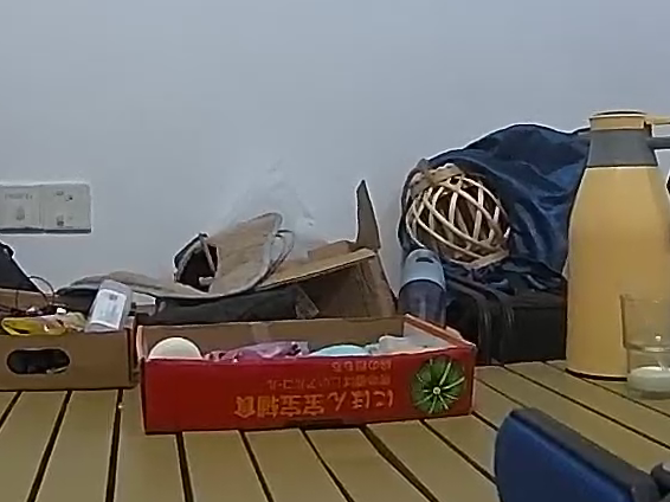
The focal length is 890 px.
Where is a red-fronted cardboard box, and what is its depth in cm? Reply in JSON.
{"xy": [420, 384], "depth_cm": 81.7}
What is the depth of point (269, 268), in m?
1.250
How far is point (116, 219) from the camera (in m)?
1.602
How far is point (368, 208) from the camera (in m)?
1.326
